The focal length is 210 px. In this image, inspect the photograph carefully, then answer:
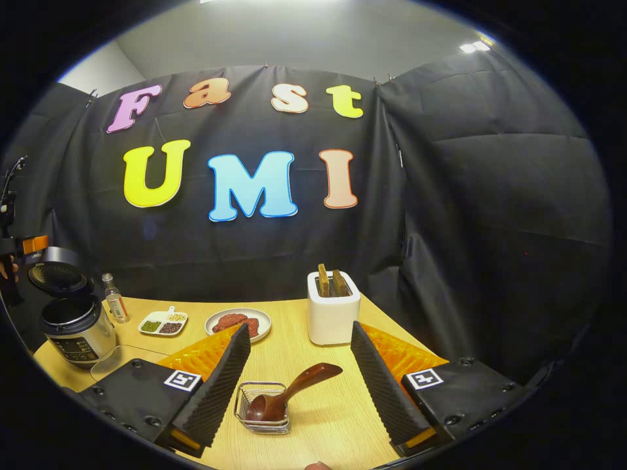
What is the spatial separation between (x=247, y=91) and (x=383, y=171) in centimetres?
84.4

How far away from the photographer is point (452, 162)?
2.153 ft

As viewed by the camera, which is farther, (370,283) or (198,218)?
(370,283)

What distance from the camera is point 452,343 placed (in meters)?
0.612

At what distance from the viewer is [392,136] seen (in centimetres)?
95.3

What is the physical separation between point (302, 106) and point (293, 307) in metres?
1.064

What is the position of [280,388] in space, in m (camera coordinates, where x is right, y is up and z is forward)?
(-0.060, -0.349, 0.302)

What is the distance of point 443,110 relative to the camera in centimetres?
61.0

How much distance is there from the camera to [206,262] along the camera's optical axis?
790 mm

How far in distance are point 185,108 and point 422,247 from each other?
1370mm

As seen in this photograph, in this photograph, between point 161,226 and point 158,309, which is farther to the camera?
point 161,226

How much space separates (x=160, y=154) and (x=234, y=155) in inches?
14.25

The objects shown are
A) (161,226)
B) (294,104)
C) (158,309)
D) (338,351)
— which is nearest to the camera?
(338,351)

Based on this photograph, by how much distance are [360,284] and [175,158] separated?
1.116 meters

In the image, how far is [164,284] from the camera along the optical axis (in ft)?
2.384

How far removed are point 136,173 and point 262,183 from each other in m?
0.605

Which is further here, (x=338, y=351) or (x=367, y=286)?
(x=367, y=286)

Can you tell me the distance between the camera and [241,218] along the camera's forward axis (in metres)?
0.826

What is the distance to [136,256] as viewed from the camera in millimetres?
667

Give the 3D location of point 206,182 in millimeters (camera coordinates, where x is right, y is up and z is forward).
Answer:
(-443, 253, 763)

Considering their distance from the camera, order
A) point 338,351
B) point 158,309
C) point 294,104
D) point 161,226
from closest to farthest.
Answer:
point 338,351, point 158,309, point 161,226, point 294,104

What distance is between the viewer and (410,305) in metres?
0.861

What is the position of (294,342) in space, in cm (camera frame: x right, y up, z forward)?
(-4.8, -32.9, 49.1)
